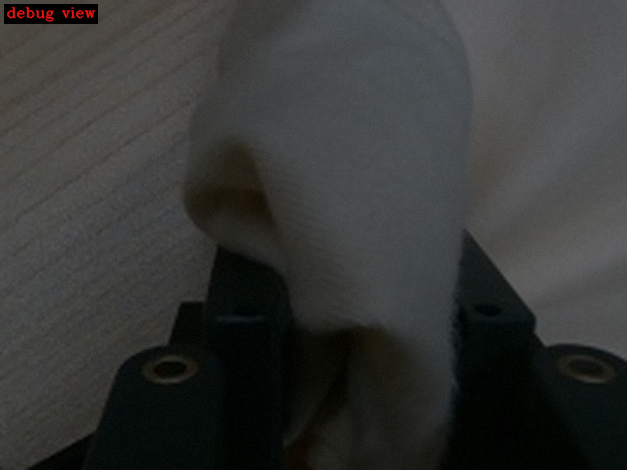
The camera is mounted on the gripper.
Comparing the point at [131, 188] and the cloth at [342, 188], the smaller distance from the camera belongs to the cloth at [342, 188].
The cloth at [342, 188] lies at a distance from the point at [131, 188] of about fifty-five millimetres.
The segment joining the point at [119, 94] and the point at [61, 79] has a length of eleven millimetres.
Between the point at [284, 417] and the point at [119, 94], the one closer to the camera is the point at [284, 417].
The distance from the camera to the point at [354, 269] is seventy-three millimetres.
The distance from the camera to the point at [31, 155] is one hundred seventeen millimetres.
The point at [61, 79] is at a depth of one hundred twenty-five millimetres.
